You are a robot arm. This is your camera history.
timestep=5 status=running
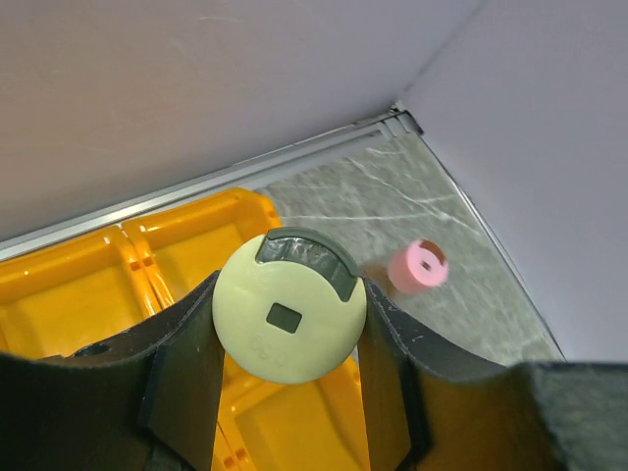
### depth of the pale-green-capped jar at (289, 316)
0.118 m

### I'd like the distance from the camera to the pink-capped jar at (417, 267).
0.355 m

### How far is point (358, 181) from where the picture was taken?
0.503 m

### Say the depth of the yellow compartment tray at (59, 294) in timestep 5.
0.331 m

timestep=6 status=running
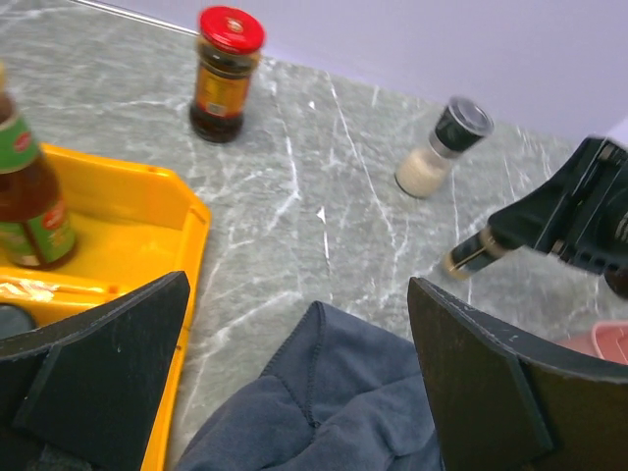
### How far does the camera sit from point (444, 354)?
0.108 m

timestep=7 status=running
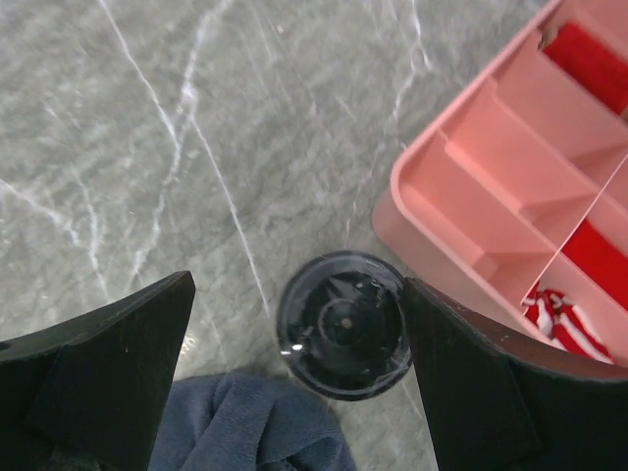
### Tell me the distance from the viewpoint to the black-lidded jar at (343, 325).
0.159 m

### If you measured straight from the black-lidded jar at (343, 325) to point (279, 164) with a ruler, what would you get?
0.185 m

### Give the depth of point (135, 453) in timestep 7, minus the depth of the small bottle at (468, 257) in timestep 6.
-0.327 m

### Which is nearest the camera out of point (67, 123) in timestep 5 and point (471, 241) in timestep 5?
point (67, 123) in timestep 5

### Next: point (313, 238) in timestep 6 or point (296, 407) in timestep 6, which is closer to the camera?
point (296, 407) in timestep 6

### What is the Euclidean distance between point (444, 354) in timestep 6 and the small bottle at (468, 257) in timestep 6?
0.351 m

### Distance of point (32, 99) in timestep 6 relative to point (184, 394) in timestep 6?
0.354 m

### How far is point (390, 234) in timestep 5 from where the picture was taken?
0.492 m

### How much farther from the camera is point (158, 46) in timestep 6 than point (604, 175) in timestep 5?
0.099 m

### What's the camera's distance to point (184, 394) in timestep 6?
0.317 m

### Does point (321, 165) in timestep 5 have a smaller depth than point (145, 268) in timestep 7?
no

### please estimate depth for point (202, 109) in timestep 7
0.314 m

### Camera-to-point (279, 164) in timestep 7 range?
0.312 m

